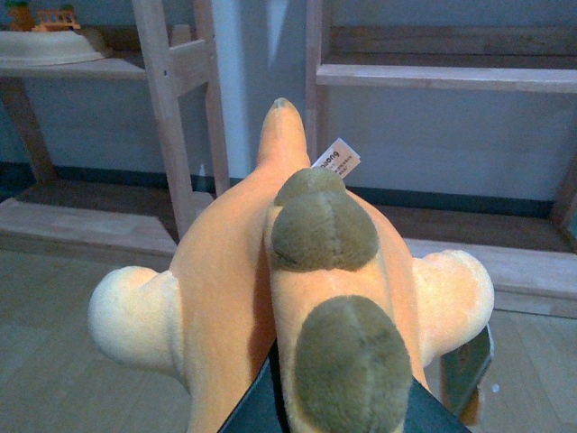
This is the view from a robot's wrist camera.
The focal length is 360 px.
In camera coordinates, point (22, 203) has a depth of 1.051 metres.
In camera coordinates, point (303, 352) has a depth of 0.062 metres.
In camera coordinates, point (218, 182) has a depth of 1.102 metres.
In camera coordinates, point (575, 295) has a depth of 0.750 metres.
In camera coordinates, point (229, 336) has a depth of 0.115 metres.
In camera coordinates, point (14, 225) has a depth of 0.961 metres.
